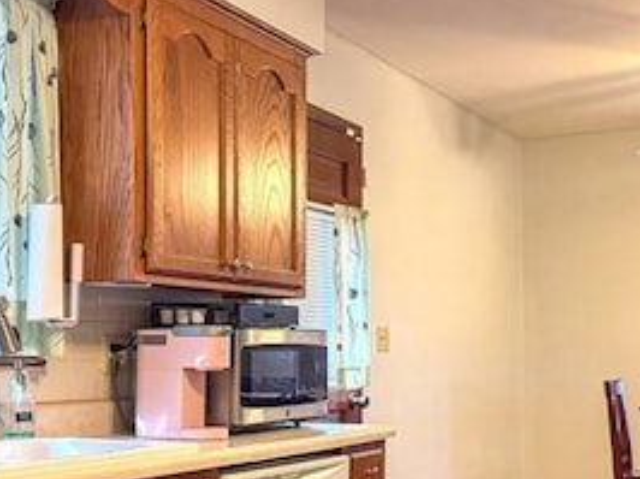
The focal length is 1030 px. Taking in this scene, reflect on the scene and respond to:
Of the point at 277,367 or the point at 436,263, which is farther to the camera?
the point at 436,263

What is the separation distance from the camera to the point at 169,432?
9.25 feet

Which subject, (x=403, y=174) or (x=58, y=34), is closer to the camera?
(x=58, y=34)

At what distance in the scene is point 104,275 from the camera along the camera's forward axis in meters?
2.74

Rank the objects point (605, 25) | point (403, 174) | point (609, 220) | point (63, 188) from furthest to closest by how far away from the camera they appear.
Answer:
1. point (609, 220)
2. point (403, 174)
3. point (605, 25)
4. point (63, 188)

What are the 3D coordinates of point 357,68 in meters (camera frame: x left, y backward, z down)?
(-0.17, -4.54, -0.73)

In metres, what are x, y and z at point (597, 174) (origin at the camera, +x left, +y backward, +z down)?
(-1.63, -5.95, -0.38)

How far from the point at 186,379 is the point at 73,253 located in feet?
1.45

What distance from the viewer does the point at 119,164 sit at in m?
2.77

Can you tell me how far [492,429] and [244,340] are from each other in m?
3.06

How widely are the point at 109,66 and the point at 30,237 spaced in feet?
1.63

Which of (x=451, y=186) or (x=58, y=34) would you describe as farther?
(x=451, y=186)

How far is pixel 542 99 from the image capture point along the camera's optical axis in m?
5.32

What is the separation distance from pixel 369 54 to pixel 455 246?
1.23 meters

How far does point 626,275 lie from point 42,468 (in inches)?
176

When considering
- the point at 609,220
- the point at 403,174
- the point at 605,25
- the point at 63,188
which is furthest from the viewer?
the point at 609,220

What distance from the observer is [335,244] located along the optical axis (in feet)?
13.9

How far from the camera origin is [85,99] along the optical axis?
285 cm

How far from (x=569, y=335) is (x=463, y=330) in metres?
0.93

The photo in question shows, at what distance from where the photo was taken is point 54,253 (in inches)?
105

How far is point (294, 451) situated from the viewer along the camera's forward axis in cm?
270

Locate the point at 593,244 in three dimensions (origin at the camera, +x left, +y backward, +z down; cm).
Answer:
(-160, -593, 3)

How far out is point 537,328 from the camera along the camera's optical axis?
607 cm
